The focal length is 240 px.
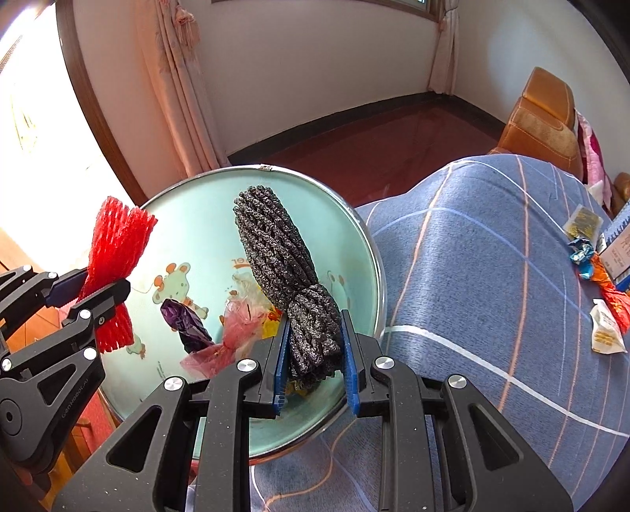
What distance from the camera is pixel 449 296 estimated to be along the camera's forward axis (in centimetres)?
11.6

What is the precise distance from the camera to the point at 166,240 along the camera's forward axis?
20.9 cm

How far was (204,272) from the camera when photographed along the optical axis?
0.27m

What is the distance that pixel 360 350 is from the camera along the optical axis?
0.09 m

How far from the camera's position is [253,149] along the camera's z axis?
1.11 metres

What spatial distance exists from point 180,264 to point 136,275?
58mm

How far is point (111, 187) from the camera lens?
2.669ft

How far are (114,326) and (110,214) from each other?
74 mm

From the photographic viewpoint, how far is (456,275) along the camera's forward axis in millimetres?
123

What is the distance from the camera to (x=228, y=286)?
0.31 metres

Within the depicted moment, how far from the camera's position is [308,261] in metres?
0.13

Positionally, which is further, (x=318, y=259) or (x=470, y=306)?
(x=318, y=259)

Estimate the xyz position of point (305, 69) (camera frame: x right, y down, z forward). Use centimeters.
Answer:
(-3.0, -93.8, 94.4)

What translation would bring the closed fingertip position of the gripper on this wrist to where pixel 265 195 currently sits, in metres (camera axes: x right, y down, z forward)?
(-0.029, -0.075, 0.015)

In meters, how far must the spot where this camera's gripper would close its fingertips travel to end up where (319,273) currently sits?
0.13

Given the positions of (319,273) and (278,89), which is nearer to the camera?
(319,273)

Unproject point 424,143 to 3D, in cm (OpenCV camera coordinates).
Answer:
(74.3, -75.3, 135.0)

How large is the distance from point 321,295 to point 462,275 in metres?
0.08

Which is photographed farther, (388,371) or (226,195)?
(226,195)

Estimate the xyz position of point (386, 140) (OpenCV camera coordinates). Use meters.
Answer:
(0.469, -0.734, 1.344)

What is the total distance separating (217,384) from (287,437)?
56mm

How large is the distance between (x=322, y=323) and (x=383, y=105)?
188.9cm

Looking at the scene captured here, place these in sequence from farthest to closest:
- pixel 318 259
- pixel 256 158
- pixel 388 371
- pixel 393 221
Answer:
pixel 256 158, pixel 318 259, pixel 393 221, pixel 388 371

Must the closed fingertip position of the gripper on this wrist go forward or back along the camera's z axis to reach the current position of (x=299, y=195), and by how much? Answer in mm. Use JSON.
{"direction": "forward", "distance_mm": 67}

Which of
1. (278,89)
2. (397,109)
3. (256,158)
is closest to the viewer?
(278,89)

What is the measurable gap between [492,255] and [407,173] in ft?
3.92

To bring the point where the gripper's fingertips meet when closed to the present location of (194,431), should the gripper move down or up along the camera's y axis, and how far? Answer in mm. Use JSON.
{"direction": "down", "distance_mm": 19}
